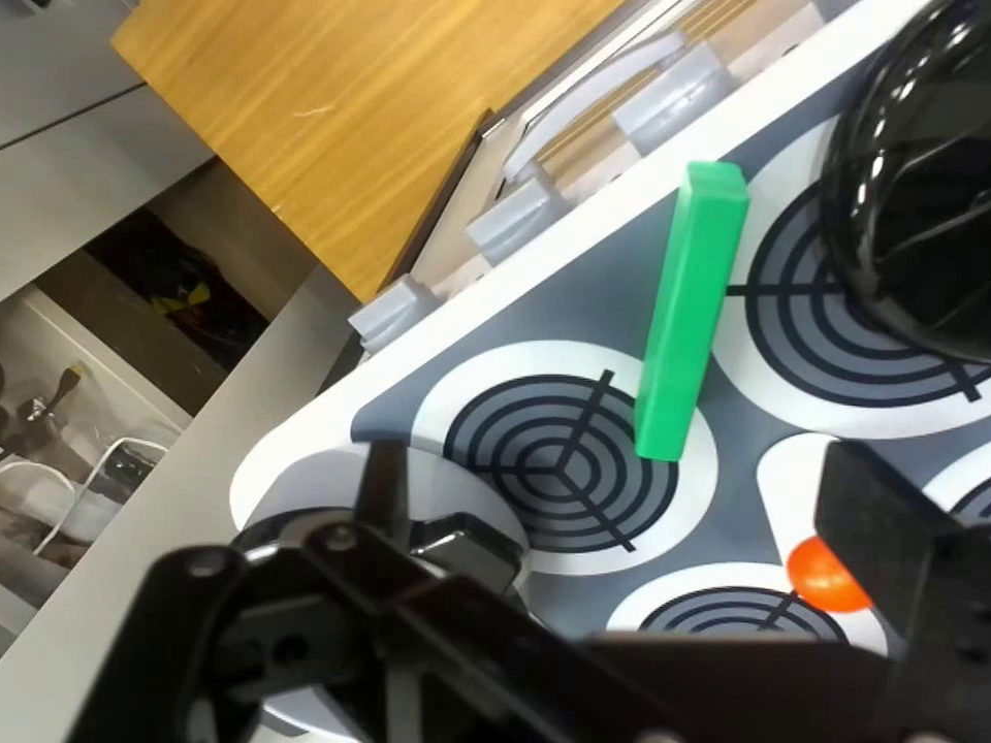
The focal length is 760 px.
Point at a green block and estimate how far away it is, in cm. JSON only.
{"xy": [703, 235], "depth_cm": 20.2}
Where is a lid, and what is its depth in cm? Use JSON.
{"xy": [978, 184], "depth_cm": 20.2}
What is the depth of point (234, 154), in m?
0.804
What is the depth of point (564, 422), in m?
0.281
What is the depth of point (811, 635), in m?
0.320
